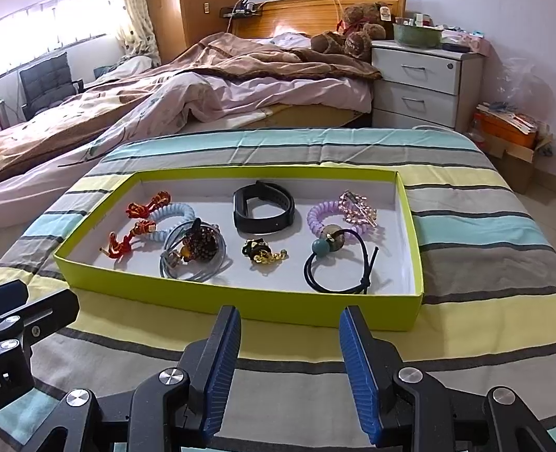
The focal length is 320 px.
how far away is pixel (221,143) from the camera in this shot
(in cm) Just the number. 44.7
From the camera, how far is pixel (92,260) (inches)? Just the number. 10.2
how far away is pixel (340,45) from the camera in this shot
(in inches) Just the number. 50.9
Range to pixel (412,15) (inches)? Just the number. 52.2
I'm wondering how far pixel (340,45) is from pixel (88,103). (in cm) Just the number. 123.0
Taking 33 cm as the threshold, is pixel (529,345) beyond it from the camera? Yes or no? No.
